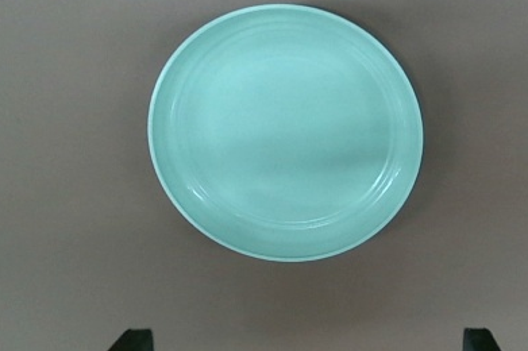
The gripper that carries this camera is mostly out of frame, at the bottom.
Aligning the claw with the green plate seen at <286, 131> in the gripper's own frame takes 3.3 centimetres left and 5.0 centimetres up.
Seen from the camera, the green plate seen at <286, 131> lies at a depth of 39.7 centimetres.
